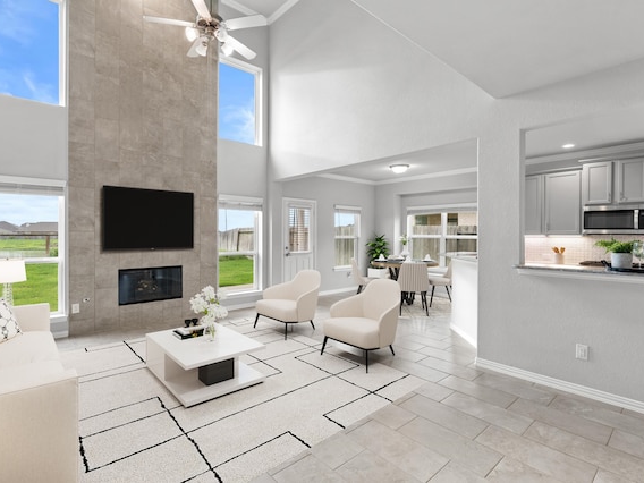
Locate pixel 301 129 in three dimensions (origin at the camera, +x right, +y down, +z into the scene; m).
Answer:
(-0.36, -1.88, 5.87)

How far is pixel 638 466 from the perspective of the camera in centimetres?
211

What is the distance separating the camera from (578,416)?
2.69 m

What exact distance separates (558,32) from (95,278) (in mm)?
5628

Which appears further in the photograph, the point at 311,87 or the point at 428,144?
the point at 311,87

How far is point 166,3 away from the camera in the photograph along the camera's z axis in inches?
213

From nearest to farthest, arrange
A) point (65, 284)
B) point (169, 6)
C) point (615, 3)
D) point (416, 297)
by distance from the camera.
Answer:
point (615, 3), point (65, 284), point (169, 6), point (416, 297)

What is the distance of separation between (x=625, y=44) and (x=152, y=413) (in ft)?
14.1

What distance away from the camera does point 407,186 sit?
8.34 m

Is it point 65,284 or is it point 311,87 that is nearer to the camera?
point 65,284

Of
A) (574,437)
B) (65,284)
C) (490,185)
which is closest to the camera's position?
(574,437)

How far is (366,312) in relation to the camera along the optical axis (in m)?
4.21

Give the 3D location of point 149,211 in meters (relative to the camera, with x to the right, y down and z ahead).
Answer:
(-2.63, -0.46, 5.21)

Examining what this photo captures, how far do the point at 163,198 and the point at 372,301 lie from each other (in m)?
3.56

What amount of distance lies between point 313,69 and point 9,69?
4097 millimetres

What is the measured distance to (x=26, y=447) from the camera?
1.58m

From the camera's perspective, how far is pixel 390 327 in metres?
3.70

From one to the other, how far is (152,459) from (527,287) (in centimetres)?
331

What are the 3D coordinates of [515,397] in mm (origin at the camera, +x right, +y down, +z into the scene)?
(1620, 1310, 2978)

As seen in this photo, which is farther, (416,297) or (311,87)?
(416,297)

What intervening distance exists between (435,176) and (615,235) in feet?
10.8

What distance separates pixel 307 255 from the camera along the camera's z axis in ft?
25.1

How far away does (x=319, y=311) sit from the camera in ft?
20.4
